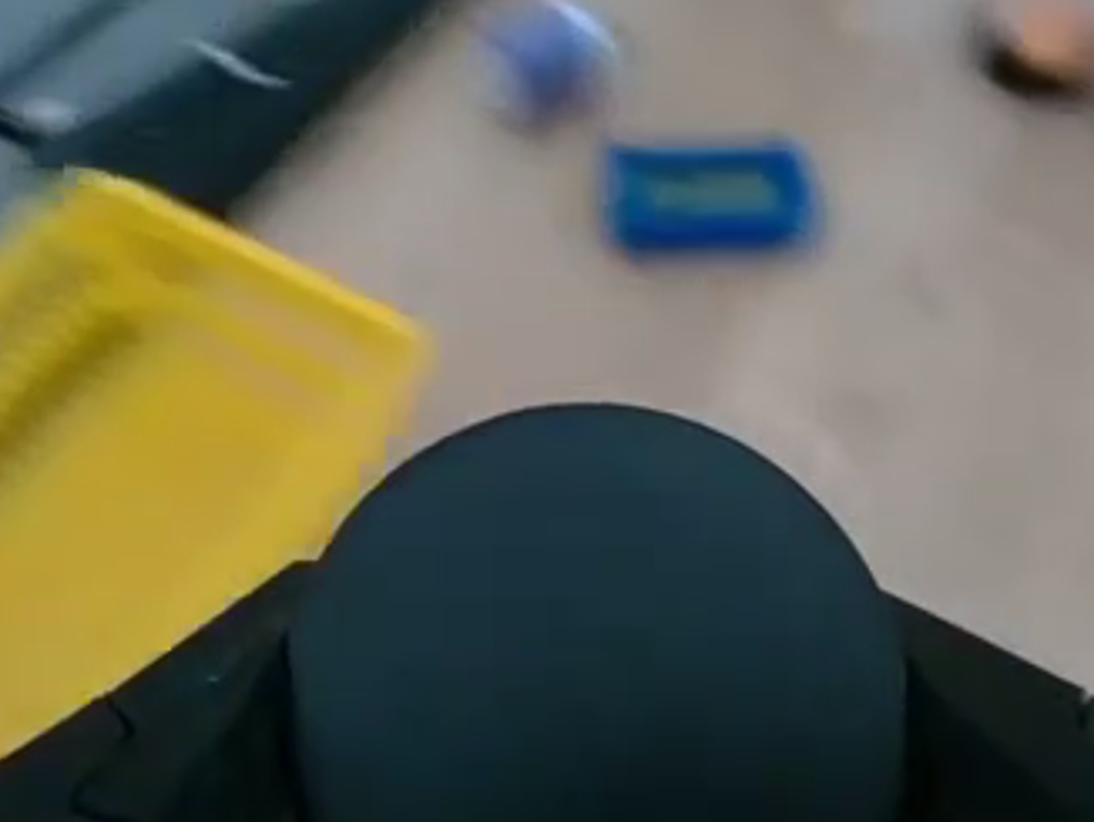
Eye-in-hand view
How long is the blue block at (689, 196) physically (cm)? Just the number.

6.2

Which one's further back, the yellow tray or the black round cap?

yellow tray

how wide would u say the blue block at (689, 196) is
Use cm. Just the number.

3.1

